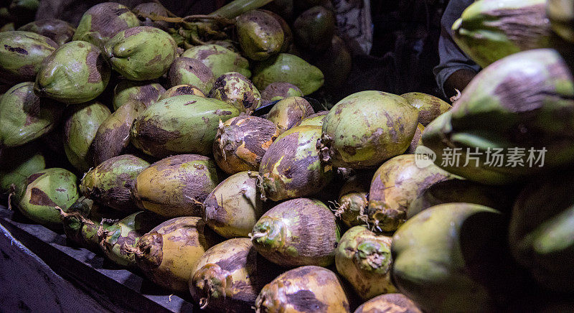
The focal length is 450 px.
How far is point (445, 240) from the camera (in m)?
0.634
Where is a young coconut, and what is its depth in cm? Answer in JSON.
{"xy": [180, 125], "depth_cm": 117.7}
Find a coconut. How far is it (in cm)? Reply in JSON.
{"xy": [297, 234], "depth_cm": 85.6}
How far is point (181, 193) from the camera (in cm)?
110.6
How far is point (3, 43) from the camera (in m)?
1.623
